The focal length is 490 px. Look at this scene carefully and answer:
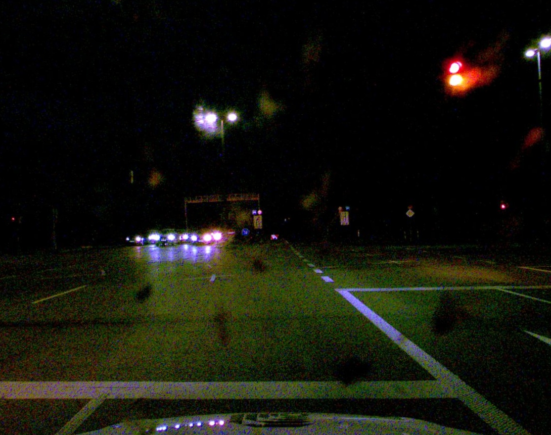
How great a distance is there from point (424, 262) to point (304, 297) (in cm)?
1119

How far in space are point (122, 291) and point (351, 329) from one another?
7.12 m

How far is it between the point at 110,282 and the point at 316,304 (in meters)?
7.62

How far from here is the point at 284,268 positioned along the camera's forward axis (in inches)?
756

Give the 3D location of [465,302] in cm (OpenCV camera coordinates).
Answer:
(373, 167, 973)

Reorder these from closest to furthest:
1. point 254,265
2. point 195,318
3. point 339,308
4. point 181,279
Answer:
point 195,318 → point 339,308 → point 181,279 → point 254,265

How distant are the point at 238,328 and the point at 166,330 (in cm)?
111

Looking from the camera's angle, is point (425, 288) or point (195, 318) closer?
point (195, 318)

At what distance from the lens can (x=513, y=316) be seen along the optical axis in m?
8.23

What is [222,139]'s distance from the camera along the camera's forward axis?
42554mm

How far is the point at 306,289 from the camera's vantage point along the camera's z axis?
40.2 ft

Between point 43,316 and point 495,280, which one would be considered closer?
point 43,316

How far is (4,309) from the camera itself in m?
9.50

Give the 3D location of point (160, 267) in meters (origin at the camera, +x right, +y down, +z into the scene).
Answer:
(-4.83, 2.08, 20.34)

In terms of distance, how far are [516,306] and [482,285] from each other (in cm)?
335

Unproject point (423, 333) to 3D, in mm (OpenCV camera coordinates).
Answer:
(2099, 1629, 7009)

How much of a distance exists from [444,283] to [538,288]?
2.21m

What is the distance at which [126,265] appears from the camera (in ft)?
74.1

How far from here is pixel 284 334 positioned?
7.15 meters

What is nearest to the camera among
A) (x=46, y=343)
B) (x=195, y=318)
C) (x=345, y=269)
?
(x=46, y=343)

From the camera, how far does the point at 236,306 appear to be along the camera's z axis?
9594mm

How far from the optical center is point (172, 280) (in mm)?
15082

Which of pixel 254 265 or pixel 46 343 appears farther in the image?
pixel 254 265
